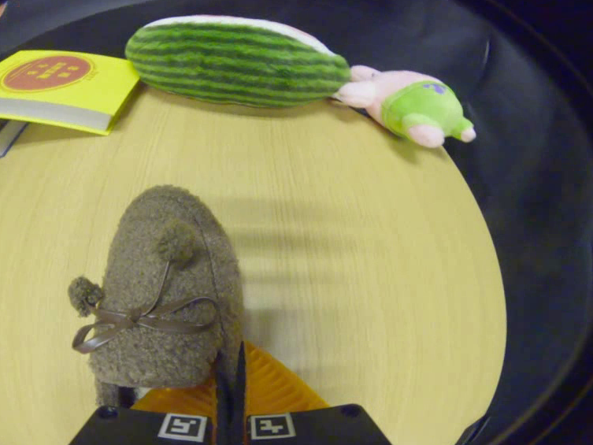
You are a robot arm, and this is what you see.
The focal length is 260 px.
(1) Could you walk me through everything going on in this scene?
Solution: A fuzzy brown shoe with a bow and pom-poms sits on a round, light wooden tabletop, close to the gripper at the bottom of the view. Toward the far edge are a yellow book, a green striped watermelon plush and a small pink and green stuffed toy. Something black surrounds the tabletop.
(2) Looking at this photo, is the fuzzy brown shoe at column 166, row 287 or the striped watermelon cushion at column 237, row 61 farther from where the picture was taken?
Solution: The striped watermelon cushion
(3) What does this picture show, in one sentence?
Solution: It shows a robot gripper's view of a round wooden tabletop holding a fuzzy brown shoe, a yellow book, a watermelon plush and a pink and green stuffed toy.
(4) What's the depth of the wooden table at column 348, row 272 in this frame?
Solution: 8.9 in
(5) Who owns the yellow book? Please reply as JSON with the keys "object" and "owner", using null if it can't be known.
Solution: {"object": "yellow book", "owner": null}
